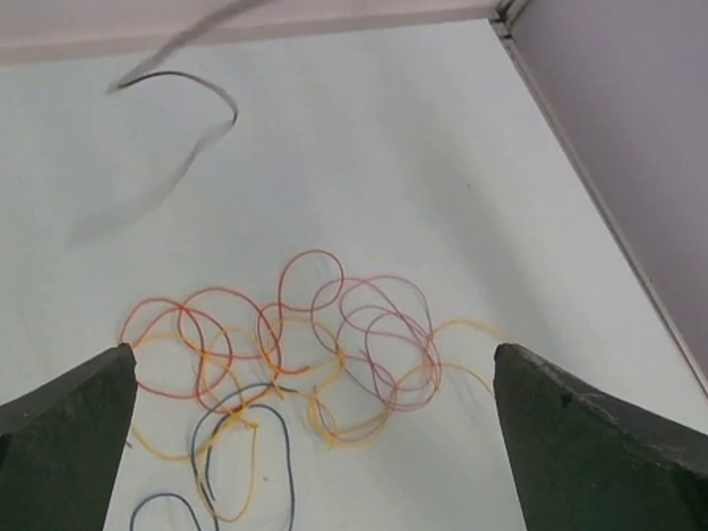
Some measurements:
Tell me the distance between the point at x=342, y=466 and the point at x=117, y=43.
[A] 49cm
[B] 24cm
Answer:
A
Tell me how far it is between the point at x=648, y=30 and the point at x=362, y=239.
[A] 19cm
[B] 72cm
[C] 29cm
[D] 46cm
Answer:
D
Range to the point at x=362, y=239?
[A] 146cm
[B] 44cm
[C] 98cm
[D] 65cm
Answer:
D
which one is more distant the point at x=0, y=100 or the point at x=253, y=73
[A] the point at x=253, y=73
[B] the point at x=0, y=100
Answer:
A
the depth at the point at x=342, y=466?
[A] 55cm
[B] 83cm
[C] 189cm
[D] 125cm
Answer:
A
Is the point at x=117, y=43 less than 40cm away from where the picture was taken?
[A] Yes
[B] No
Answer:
B
